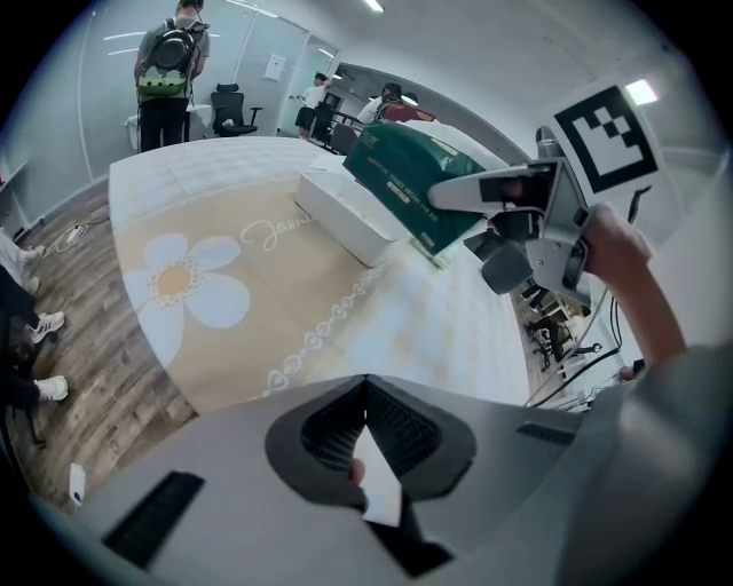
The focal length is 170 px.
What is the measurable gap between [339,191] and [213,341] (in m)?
0.381

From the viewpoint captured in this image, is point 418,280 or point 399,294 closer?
point 399,294

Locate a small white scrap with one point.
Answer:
(380, 486)

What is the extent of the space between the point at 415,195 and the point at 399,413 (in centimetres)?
19.0

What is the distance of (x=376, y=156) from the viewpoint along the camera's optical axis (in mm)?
164

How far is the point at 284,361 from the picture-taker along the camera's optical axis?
155 millimetres

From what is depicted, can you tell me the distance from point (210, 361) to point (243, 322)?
0.166 ft

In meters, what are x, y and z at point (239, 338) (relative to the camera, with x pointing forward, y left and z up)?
(0.147, 0.125, -0.047)

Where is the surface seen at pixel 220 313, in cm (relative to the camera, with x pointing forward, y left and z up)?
(14.9, 15.2, -2.3)

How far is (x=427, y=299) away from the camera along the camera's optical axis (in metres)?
0.314

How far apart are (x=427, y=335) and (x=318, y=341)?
168 mm

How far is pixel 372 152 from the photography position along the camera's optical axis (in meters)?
0.164

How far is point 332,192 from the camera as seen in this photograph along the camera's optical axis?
1.222 feet

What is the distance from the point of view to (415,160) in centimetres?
14.9

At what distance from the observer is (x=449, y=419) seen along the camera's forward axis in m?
0.052

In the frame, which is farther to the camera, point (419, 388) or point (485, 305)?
point (485, 305)

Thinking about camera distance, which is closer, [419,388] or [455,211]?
[419,388]

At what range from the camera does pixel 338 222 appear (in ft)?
0.888
